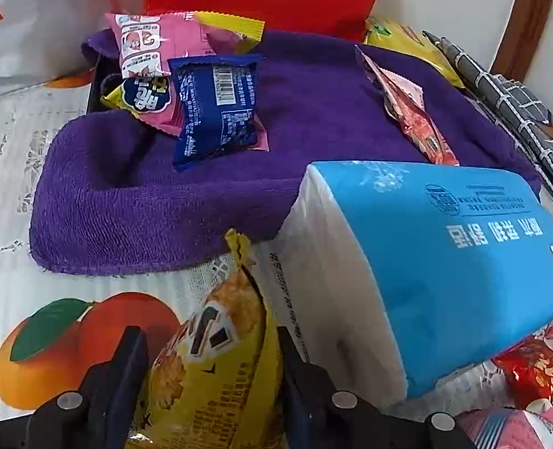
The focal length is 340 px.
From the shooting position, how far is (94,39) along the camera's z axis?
205mm

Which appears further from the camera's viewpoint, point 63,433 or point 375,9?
point 375,9

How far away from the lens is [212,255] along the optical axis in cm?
14.7

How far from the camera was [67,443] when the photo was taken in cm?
5.0

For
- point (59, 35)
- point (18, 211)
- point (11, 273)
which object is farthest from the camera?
point (59, 35)

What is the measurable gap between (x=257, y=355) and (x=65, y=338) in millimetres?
86

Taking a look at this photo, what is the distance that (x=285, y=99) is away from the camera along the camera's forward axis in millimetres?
256

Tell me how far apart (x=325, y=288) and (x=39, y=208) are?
121 mm

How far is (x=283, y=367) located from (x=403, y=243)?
0.05 m

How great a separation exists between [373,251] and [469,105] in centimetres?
29.7

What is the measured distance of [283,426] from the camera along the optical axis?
84 millimetres

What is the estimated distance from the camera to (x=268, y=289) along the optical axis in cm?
14.8

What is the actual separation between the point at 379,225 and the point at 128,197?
0.290 ft

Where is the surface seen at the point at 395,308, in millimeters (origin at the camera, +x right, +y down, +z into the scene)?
(34, 22, 89)

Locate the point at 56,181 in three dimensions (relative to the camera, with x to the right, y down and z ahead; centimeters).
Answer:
(-8.8, -1.9, 11.8)

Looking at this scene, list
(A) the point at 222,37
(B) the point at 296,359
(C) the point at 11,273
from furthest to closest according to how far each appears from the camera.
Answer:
(A) the point at 222,37, (C) the point at 11,273, (B) the point at 296,359

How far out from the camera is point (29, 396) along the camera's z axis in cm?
9.1

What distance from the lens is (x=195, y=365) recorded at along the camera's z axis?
7.5 cm

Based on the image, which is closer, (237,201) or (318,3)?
(237,201)

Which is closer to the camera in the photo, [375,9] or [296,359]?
[296,359]

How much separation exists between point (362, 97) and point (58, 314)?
0.28 metres

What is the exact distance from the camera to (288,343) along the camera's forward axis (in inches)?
3.85

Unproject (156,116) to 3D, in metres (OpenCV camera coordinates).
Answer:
(-0.067, -0.065, 0.185)
